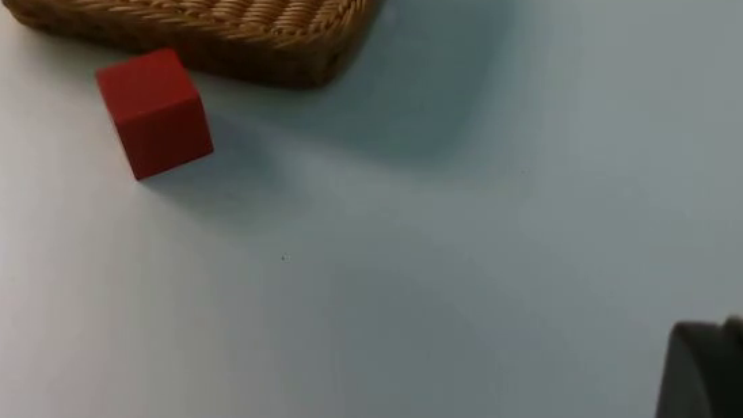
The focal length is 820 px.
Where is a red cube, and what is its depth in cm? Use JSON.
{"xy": [153, 102], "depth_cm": 46.6}
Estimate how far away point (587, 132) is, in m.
0.53
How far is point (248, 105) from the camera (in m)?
0.54
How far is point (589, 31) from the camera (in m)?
0.60
